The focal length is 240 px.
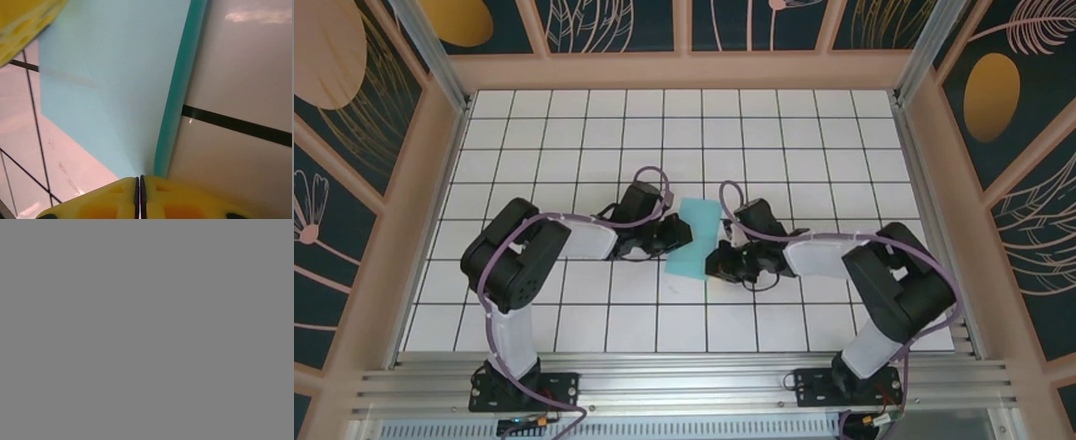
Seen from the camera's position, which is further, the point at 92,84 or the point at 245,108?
the point at 92,84

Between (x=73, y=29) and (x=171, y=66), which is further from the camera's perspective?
(x=73, y=29)

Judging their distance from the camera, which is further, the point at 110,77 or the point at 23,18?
the point at 110,77

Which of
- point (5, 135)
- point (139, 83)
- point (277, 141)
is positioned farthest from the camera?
point (5, 135)

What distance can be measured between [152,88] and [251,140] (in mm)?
36

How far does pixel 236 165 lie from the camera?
2.99 inches

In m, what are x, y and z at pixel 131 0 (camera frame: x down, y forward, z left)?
(-0.037, 0.081, 0.005)

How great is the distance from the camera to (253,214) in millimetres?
77

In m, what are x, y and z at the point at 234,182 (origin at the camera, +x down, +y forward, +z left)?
(0.023, 0.078, -0.028)

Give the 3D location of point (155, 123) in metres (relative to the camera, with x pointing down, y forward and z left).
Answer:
(0.005, 0.092, -0.004)

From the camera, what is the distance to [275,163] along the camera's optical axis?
0.07 meters

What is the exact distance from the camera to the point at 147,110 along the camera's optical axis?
93 mm

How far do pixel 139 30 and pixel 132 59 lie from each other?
0.036ft

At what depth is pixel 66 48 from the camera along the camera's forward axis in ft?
0.38

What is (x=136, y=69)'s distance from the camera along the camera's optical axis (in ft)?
0.29

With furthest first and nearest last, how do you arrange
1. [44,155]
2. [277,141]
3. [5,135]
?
1. [5,135]
2. [44,155]
3. [277,141]

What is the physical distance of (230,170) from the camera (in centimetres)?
7.8

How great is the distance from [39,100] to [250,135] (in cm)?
12.8

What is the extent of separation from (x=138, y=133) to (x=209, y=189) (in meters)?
0.03

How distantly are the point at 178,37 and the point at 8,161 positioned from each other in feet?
0.77

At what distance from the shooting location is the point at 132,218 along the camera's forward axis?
6.4 cm

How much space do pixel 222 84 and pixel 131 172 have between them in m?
0.06

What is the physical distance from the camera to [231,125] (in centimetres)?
7.2
